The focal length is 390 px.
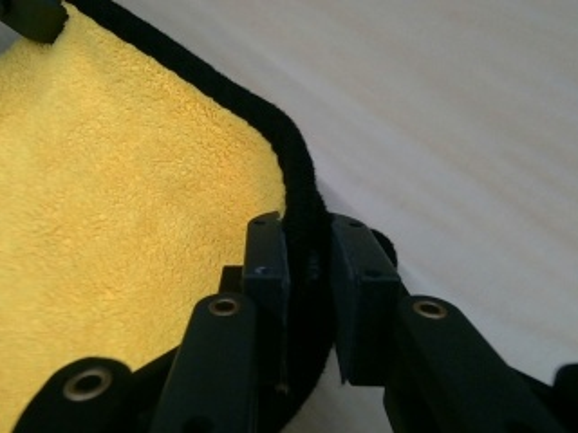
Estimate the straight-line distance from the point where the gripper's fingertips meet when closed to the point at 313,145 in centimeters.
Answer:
6.8

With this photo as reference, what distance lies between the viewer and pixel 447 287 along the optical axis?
13.8 centimetres

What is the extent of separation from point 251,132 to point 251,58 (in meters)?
0.093

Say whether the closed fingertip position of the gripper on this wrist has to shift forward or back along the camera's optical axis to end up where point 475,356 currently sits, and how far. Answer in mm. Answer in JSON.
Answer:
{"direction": "back", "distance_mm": 54}

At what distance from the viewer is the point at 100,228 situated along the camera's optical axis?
0.411 ft

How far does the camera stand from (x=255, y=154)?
0.392 ft

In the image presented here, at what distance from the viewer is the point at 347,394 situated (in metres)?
0.120

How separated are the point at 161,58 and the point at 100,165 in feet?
0.166

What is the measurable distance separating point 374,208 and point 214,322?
0.336 feet

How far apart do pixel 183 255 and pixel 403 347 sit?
6.8 centimetres

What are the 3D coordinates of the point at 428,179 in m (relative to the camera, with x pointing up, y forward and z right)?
(0.015, 0.161, 0.056)

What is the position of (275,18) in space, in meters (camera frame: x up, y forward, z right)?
(0.109, 0.215, -0.008)

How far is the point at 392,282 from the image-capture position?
0.240 ft

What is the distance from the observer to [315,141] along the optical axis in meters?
0.171

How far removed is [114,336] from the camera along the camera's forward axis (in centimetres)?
9.6

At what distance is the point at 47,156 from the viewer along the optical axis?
15.0 cm

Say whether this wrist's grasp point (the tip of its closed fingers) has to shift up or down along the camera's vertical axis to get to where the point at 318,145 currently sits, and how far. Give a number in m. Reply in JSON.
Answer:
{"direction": "up", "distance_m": 0.037}

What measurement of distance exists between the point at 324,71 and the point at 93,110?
0.354 ft

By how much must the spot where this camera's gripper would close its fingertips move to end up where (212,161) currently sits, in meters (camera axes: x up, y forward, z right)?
(0.024, 0.014, -0.027)

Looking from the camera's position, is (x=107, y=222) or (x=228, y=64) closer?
(x=107, y=222)

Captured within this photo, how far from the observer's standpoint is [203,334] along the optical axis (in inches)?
2.41

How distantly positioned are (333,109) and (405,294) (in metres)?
0.122

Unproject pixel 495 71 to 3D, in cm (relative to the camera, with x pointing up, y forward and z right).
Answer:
(7.0, 19.4, 9.9)

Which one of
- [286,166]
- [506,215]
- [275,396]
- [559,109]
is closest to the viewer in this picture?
[275,396]

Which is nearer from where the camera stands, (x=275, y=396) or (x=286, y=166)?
(x=275, y=396)

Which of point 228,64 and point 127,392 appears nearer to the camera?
point 127,392

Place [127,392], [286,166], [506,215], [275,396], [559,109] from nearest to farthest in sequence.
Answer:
1. [127,392]
2. [275,396]
3. [286,166]
4. [506,215]
5. [559,109]
